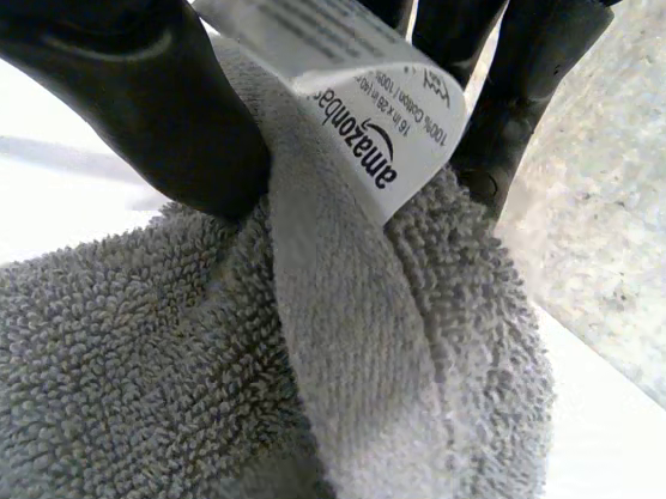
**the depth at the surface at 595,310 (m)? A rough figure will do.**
0.62m.

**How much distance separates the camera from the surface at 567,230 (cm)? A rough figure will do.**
63cm.

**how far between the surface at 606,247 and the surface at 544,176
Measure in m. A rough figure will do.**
0.12m.

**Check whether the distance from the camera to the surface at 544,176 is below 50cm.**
Nope.

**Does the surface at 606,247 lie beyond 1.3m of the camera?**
Nope.

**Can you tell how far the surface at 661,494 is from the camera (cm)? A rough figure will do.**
41cm.

